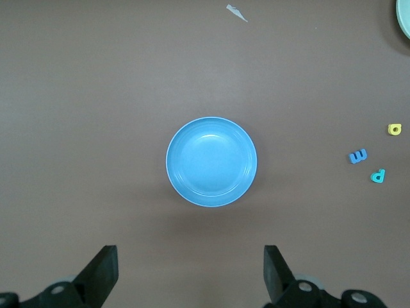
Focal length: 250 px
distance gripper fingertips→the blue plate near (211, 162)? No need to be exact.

40 cm

